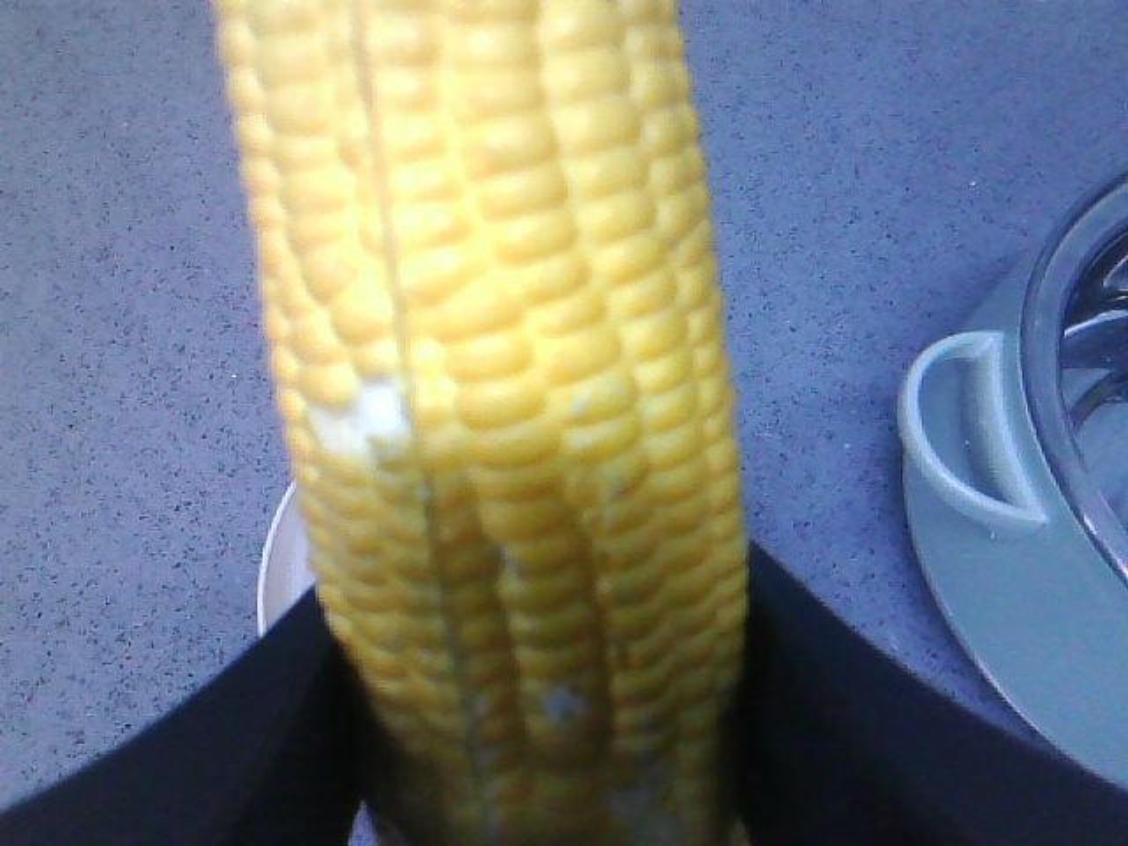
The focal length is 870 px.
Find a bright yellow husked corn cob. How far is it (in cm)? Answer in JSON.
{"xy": [476, 171], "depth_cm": 7.2}
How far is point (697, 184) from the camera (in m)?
0.084
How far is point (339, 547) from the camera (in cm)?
8.7
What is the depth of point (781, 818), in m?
0.088
